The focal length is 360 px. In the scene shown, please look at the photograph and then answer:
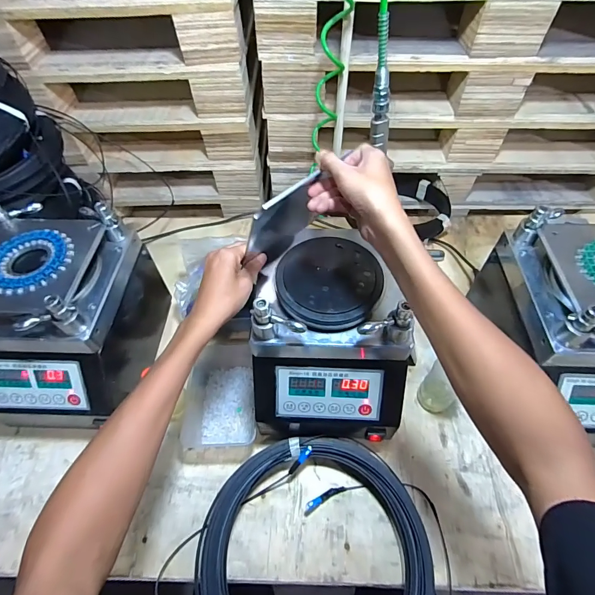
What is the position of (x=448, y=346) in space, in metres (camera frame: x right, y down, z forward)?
(0.139, 0.044, 0.332)

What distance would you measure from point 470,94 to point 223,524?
951 millimetres

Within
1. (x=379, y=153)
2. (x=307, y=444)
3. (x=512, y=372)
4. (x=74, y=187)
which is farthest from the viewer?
(x=74, y=187)

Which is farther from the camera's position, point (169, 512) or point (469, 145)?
point (469, 145)

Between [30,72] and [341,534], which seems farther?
[30,72]

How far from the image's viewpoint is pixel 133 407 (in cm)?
38.1

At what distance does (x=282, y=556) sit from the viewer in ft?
1.80

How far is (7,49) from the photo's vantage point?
28.96 inches

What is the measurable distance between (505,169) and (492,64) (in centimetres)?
27.3

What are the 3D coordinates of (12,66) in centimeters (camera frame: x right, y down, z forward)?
(-60.2, -49.1, 74.8)

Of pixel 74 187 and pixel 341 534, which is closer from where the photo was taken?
pixel 341 534

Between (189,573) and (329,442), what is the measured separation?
269mm

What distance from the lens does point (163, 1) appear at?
67.0 centimetres

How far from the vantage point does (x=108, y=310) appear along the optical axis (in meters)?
0.55

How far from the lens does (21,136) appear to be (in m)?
0.69

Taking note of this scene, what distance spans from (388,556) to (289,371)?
30.6cm

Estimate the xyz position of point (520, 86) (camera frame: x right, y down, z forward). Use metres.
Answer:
(0.486, -0.459, 0.761)

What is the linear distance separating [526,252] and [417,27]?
0.67 meters

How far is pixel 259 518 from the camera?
0.57 metres

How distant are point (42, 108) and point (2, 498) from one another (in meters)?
0.78

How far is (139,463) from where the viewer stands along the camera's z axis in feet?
1.21

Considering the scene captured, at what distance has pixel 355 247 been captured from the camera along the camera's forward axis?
53.3cm

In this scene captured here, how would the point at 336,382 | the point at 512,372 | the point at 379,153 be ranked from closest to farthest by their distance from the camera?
the point at 512,372
the point at 379,153
the point at 336,382
